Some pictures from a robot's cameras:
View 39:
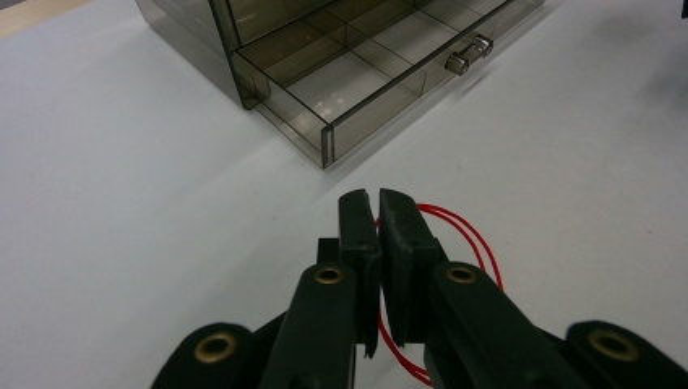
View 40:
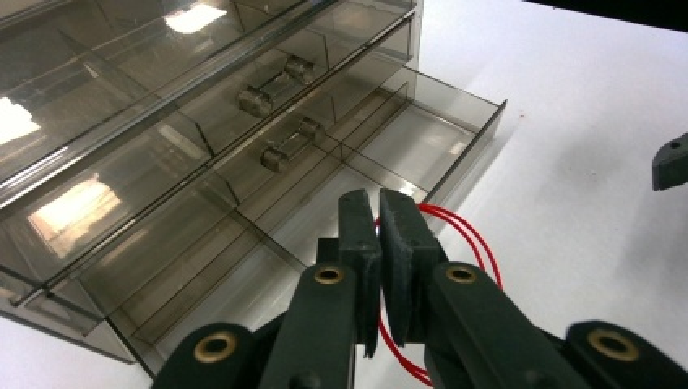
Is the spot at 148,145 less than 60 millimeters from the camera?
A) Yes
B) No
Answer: B) No
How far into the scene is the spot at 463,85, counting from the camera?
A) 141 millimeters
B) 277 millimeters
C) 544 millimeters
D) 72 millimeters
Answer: B) 277 millimeters
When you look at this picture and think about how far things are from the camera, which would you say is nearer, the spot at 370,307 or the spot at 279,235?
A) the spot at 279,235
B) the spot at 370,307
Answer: B) the spot at 370,307
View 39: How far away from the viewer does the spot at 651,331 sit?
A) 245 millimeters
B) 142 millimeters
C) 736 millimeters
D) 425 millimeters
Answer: B) 142 millimeters
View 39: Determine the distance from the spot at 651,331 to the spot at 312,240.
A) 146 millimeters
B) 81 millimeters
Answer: A) 146 millimeters
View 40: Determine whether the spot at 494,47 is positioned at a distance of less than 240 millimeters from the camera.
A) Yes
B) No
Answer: B) No
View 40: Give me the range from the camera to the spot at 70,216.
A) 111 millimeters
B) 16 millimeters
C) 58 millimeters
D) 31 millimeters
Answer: A) 111 millimeters
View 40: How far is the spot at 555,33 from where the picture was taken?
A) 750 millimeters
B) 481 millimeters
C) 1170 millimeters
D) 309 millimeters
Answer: D) 309 millimeters
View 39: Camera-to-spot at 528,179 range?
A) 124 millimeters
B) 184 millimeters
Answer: B) 184 millimeters
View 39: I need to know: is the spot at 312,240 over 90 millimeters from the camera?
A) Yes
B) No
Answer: A) Yes
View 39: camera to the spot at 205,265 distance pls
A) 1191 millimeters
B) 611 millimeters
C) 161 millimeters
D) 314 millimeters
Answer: C) 161 millimeters
